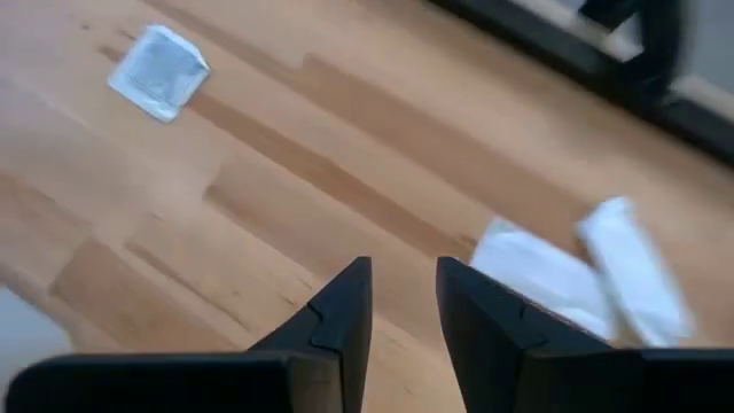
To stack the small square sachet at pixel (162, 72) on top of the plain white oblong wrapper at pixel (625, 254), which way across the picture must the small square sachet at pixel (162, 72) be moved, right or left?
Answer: right
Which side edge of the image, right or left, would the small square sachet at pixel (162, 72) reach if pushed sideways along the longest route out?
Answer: right
